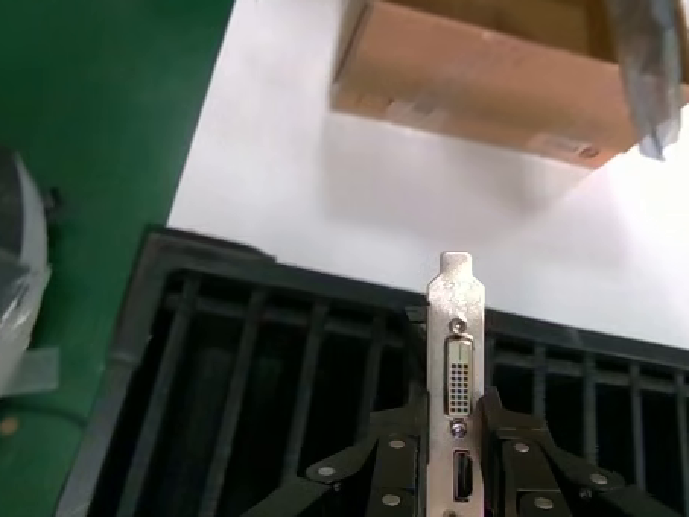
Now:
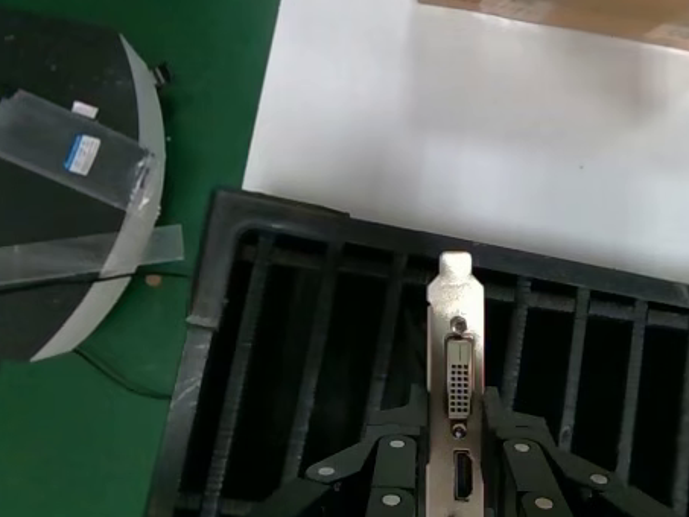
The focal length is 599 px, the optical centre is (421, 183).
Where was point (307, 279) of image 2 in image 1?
[228, 330]
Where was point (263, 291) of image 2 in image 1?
[185, 335]
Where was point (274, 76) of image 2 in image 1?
[194, 166]
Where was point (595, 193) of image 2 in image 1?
[491, 279]
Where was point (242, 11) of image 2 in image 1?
[143, 142]
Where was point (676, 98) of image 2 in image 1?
[554, 199]
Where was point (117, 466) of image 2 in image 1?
out of view
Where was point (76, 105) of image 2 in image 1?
out of view
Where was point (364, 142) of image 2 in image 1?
[278, 228]
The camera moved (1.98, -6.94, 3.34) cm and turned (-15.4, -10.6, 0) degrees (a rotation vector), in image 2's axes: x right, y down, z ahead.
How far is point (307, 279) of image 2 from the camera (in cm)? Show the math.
In image 1: (228, 330)
Lens distortion: small
Corrected for the turn = (228, 330) rotated by (15.4, 10.6, 0) degrees = (349, 163)
Parallax in y = 163 − 279 = -116 px
Pixels from centre = 163 − 183 = -20 px
Depth = (focal length × move down − pixels from centre × move ahead) ÷ parallax = (599 × (-6.94) − (-20) × 3.34) ÷ (-116) = (-4157.06 − (-66.8)) ÷ (-116) = -4090.26 ÷ (-116) = 35.3 cm
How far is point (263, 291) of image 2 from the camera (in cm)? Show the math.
In image 1: (185, 335)
Lens distortion: small
Corrected for the turn = (185, 335) rotated by (15.4, 10.6, 0) degrees = (311, 167)
Parallax in y = 167 − 291 = -124 px
Pixels from centre = 167 − 183 = -16 px
Depth = (focal length × move down − pixels from centre × move ahead) ÷ parallax = (599 × (-6.94) − (-16) × 3.34) ÷ (-124) = (-4157.06 − (-53.44)) ÷ (-124) = -4103.62 ÷ (-124) = 33.1 cm
